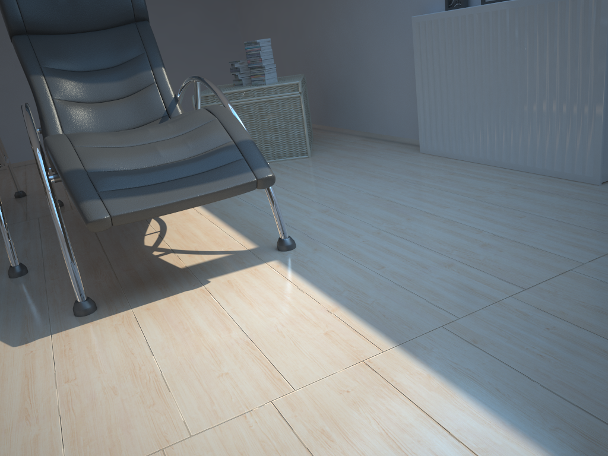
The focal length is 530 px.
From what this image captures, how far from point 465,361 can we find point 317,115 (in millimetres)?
3623

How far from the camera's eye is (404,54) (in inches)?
132

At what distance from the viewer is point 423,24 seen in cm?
296

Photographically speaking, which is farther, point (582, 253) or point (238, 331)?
point (582, 253)

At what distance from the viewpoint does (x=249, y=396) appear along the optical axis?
4.02 feet

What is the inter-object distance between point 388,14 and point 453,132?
0.98m

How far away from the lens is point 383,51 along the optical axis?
140 inches

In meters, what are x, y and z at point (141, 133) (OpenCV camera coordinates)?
(-0.62, -0.36, 2.00)

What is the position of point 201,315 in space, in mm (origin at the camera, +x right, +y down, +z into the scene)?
(-318, 272, 1637)

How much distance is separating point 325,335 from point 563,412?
60cm

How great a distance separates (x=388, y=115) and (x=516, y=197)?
160cm

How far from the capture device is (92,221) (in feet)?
5.10

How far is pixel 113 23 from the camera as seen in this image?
2.91m

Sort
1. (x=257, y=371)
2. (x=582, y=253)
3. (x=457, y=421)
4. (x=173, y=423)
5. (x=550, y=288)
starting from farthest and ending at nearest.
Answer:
1. (x=582, y=253)
2. (x=550, y=288)
3. (x=257, y=371)
4. (x=173, y=423)
5. (x=457, y=421)

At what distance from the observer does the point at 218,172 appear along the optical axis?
1.79 metres

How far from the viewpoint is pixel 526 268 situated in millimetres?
1640

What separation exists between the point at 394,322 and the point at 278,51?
13.3ft

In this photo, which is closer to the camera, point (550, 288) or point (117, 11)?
point (550, 288)

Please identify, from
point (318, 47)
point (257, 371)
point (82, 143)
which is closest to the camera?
point (257, 371)

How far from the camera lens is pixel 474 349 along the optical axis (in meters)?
1.28

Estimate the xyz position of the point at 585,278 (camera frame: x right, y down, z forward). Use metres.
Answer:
(0.82, 0.15, 1.53)

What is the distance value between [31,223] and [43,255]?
669 mm

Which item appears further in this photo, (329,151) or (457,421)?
(329,151)
